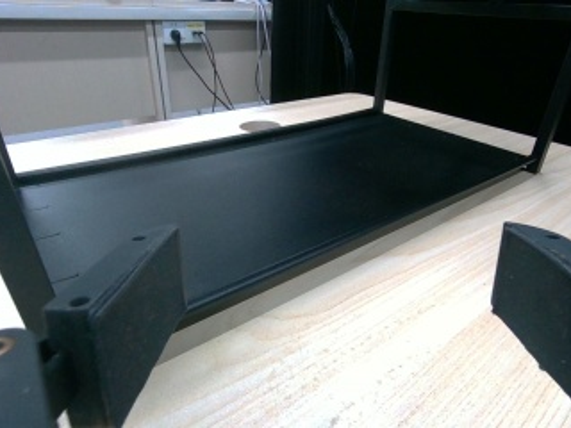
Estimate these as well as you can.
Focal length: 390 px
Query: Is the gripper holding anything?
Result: No, it's empty
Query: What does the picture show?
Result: An empty black shelf rack stands on a light wooden table, with dark gripper fingers in the foreground and a power outlet with plugged-in cables behind.
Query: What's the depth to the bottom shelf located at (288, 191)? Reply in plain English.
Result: Maybe 24.7 centimeters.
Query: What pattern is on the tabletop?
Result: Light wood grain
